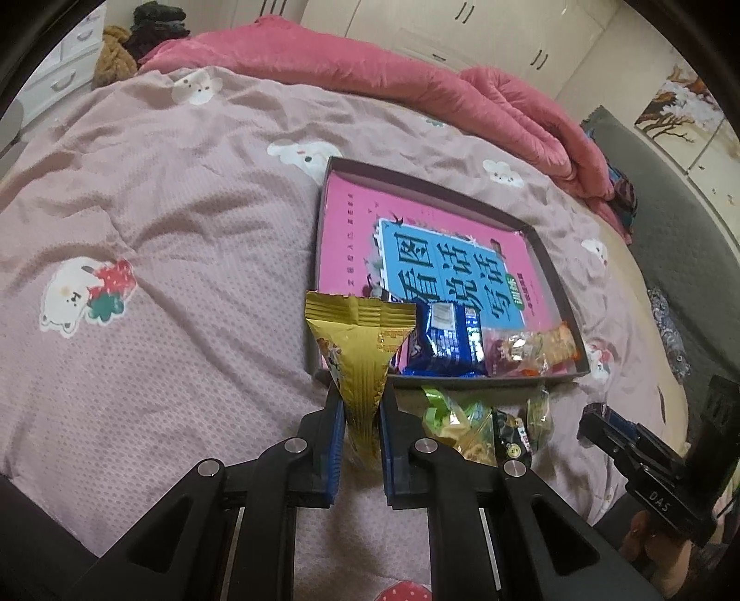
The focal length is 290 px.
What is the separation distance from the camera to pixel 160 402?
0.440 feet

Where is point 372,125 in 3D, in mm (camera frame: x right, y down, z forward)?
(13, -295, 370)

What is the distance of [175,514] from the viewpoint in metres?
0.05

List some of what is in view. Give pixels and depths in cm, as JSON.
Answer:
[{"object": "dark grey tray", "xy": [547, 265], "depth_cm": 32.6}, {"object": "mauve bedspread", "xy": [162, 231], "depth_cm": 18.6}, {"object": "gold snack packet", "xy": [359, 342], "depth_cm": 10.5}]

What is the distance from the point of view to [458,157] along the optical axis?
0.38 m

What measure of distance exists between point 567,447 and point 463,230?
0.28 metres

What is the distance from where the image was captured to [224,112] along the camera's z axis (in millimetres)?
283

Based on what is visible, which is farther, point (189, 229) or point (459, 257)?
point (459, 257)

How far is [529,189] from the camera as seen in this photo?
452 mm

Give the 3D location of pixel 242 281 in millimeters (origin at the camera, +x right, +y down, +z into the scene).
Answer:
(-87, -26, 191)

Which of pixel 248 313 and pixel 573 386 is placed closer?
pixel 248 313

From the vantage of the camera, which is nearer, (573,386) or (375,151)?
(573,386)

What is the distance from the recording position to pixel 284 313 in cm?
19.3

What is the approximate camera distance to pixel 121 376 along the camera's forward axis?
0.417 feet

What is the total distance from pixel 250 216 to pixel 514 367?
0.26 m

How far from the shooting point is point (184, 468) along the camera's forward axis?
0.12 metres

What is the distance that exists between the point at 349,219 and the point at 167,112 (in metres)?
0.32

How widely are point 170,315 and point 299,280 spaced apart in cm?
9.9
